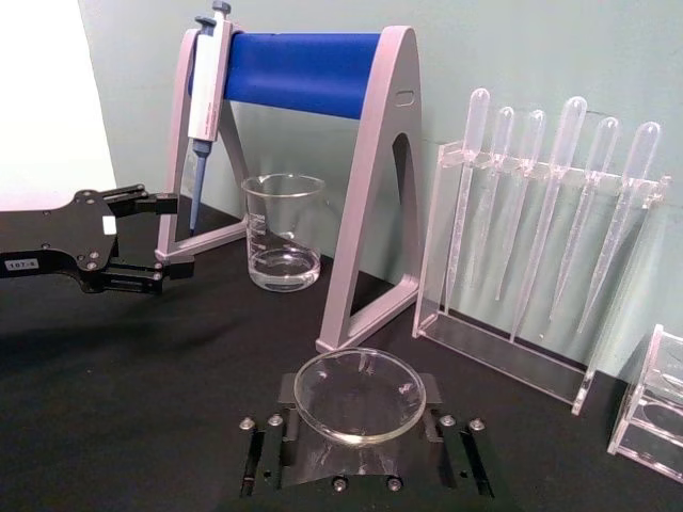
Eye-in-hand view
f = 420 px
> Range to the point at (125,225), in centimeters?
Roughly 62.8 centimeters.
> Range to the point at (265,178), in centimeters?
Roughly 50.0 centimeters.
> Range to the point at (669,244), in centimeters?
Roughly 31.5 centimeters.
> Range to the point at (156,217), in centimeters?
Roughly 66.4 centimeters.
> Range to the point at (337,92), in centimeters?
Roughly 35.1 centimeters.
